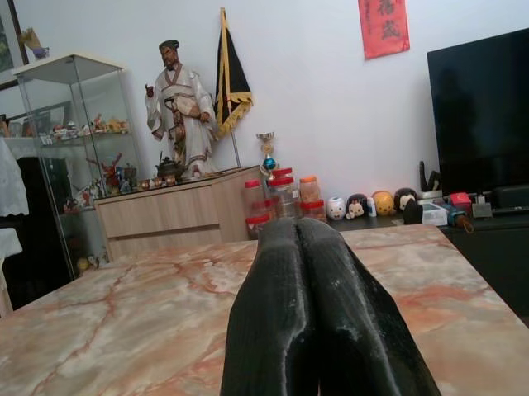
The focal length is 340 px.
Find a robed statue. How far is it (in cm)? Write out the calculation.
Pixel: (183, 108)
Edges: (151, 129), (209, 95)
Apparent size = √((209 − 151)² + (129 − 95)²) = 67 px
Real size ≈ 32.2 cm
Distance from the camera = focal length × real size ÷ apparent size = 340 × 32.2 ÷ 67 = 163.4 cm
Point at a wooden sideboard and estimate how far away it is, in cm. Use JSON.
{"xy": [173, 214], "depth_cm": 130.1}
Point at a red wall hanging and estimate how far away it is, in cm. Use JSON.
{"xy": [383, 26], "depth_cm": 150.7}
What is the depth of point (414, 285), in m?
0.491
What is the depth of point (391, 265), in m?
0.578
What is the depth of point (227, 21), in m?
1.703
